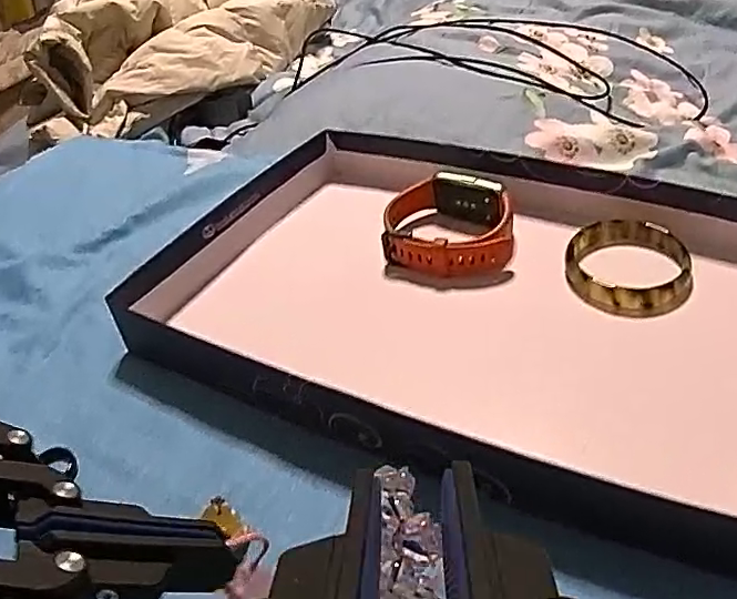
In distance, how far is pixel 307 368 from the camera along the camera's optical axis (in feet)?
0.96

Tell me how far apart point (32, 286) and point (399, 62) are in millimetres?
471

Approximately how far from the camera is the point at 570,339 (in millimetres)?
283

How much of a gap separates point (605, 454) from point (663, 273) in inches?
4.56

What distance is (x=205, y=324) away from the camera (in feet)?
1.08

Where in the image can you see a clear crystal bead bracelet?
(409, 575)

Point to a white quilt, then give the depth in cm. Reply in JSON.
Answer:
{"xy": [181, 21], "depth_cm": 92.6}

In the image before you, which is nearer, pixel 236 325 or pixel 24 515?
pixel 24 515

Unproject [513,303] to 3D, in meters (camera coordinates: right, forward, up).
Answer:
(0.066, 0.308, -0.002)

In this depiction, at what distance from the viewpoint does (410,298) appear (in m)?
0.32

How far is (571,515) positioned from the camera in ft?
0.68

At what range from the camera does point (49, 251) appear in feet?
1.35

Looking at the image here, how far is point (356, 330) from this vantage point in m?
0.31

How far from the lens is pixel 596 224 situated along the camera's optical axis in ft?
1.08

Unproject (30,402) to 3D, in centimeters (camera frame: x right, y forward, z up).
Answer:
(-16.5, 30.1, -4.8)

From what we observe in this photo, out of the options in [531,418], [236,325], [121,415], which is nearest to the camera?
[531,418]

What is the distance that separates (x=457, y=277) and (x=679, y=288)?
0.11 m

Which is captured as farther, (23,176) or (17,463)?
(23,176)

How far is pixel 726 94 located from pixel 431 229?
64.8cm
